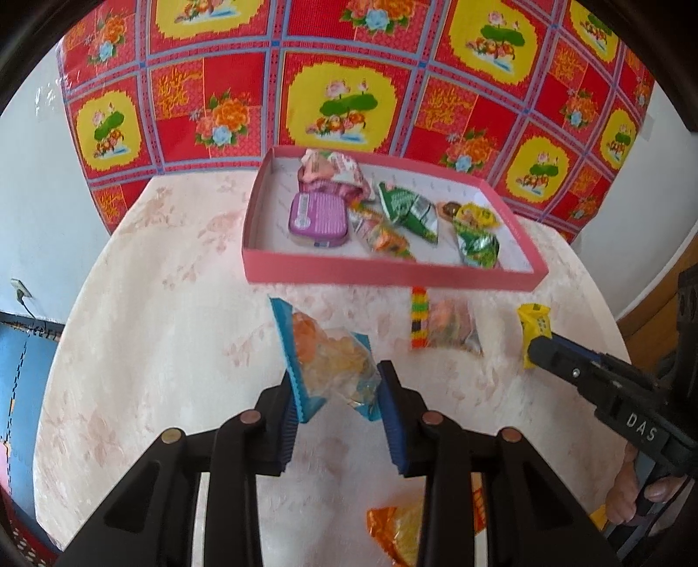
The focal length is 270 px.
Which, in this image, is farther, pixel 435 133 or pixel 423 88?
pixel 435 133

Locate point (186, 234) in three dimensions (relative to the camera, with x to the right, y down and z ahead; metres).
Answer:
(-0.133, -0.055, 0.203)

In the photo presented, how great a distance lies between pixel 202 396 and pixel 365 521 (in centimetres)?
11.5

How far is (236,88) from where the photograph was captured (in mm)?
197

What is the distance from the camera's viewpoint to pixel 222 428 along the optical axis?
2.79 inches

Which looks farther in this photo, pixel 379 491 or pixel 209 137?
pixel 209 137

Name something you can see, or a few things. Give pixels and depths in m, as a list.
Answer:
- yellow packet (533, 325): 0.141 m
- pink tray (393, 275): 0.187 m
- red patterned cloth (349, 87): 0.211 m
- purple tin (319, 216): 0.209 m
- round table (153, 327): 0.149 m

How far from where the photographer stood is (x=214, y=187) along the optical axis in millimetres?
249

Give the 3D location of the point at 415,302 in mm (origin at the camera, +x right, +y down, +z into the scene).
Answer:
(57, 4, 190)

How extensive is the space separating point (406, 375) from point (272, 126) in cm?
27.5

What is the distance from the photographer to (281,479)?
0.113 metres

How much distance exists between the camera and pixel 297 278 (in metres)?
0.184

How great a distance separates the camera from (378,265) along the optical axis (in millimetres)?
176

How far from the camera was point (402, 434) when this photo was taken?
7.3 cm

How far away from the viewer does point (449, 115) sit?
0.765ft

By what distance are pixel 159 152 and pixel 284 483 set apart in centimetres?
35.5

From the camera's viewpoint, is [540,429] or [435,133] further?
[435,133]

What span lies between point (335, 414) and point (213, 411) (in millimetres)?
70
